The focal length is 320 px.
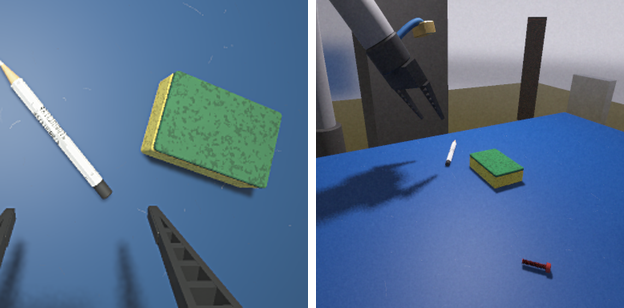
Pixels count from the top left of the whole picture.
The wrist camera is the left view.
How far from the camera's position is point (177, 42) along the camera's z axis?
31.4 centimetres

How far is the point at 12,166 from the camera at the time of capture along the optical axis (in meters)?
0.239

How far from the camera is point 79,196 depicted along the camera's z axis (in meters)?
0.262

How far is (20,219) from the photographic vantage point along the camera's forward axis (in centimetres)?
23.9

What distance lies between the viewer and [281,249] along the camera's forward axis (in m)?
0.345

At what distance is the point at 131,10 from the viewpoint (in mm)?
296

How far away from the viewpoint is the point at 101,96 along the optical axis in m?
0.277

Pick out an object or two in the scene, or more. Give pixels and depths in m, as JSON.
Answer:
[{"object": "pencil", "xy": [57, 133], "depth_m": 0.247}, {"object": "sponge", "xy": [212, 131], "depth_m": 0.284}]

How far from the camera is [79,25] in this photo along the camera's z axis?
273mm
